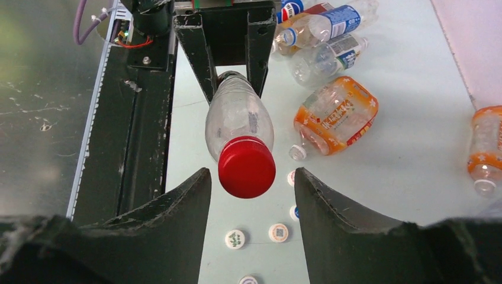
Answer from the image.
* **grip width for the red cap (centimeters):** 3.0
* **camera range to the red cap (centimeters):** 13.4
